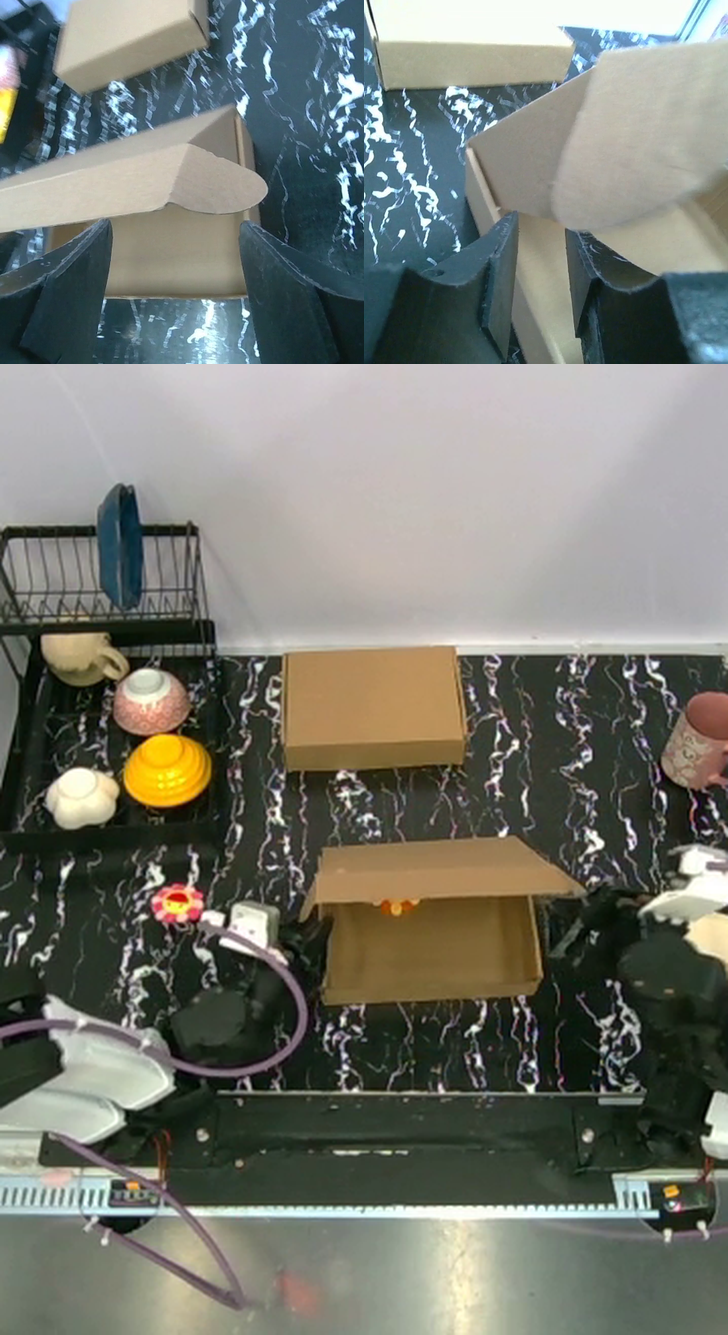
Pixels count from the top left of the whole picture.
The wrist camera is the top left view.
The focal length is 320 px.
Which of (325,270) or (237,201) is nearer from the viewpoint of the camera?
(325,270)

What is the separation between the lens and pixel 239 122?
33.8cm

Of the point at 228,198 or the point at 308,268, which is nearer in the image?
the point at 308,268

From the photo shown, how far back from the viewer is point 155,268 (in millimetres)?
389

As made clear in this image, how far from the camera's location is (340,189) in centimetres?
32.5

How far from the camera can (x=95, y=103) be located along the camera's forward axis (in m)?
0.556

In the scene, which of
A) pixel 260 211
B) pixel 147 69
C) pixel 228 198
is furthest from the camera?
pixel 147 69

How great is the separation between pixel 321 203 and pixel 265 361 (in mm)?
256

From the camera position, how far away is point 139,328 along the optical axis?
14.57 inches

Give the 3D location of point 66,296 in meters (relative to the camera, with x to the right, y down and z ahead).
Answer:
(-0.033, 0.032, 0.088)

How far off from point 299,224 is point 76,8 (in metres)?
0.549

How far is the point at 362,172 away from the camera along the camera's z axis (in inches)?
12.69

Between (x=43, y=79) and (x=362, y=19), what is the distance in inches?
22.68

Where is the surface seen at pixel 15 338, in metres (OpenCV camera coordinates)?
(-0.033, 0.031, 0.061)

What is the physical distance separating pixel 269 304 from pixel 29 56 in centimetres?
68.4

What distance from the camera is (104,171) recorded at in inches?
8.13

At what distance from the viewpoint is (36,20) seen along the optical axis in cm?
67.2
